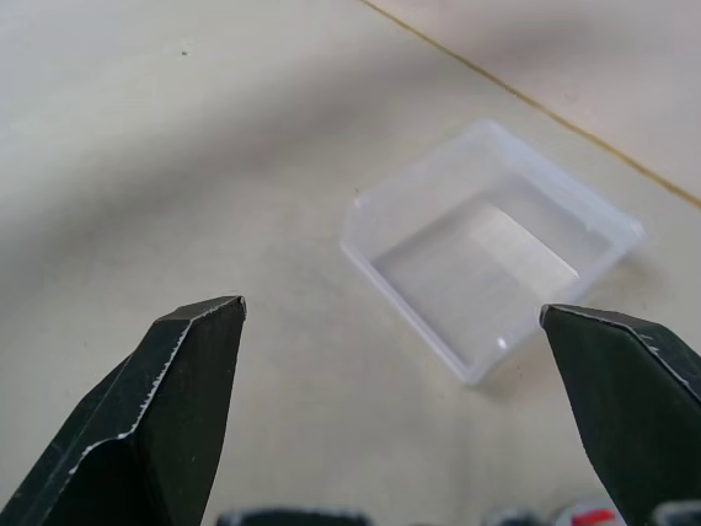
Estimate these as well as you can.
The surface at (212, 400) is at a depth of 0.081 m.
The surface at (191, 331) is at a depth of 0.074 m.
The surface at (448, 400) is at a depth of 0.218 m.
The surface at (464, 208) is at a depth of 0.286 m.
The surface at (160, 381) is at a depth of 0.064 m.
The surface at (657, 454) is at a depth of 0.068 m.
